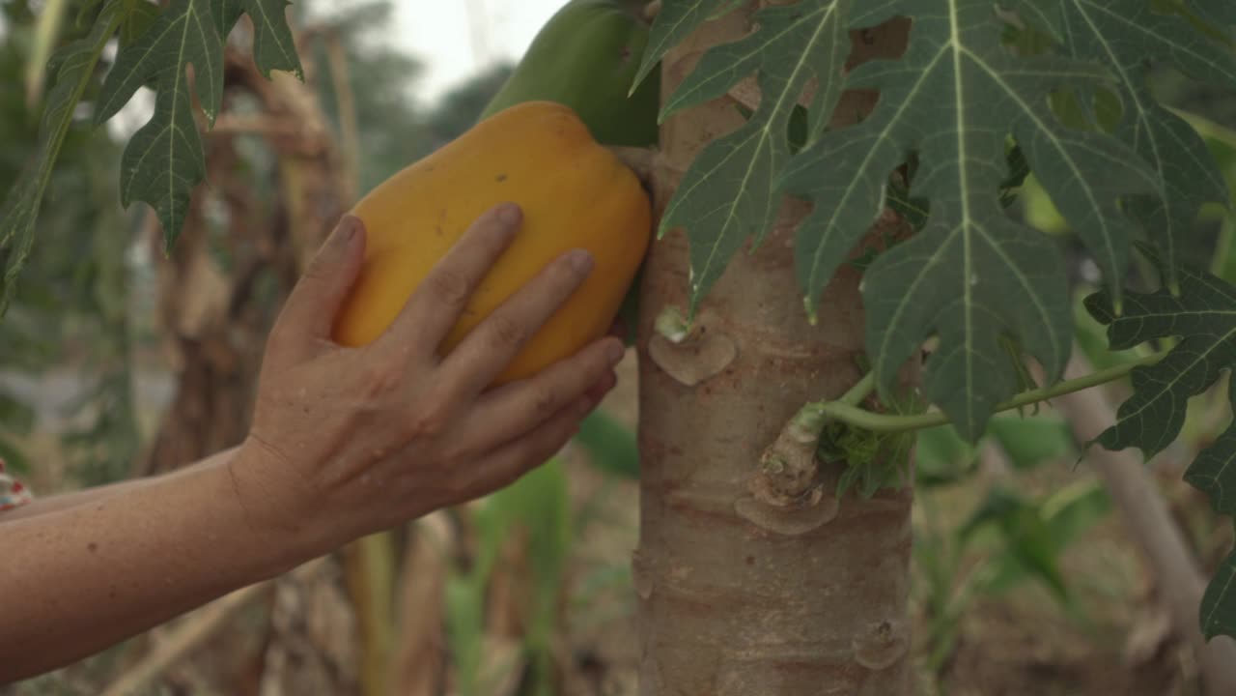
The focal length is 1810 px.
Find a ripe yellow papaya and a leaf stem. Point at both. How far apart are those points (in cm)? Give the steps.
Ripe yellow papaya: pixel (548, 228), depth ≈ 87.7 cm
Leaf stem: pixel (940, 418), depth ≈ 75.8 cm
Gap in the image plane ≈ 18.9 cm
Depth gap = 87.7 - 75.8 = 11.9 cm
Distance = √(gap in the image plane² + depth gap²) = √(18.9² + 11.9²) = 22.3 cm
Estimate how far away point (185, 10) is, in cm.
78.1
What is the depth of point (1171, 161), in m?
0.692
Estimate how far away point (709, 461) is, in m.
0.841
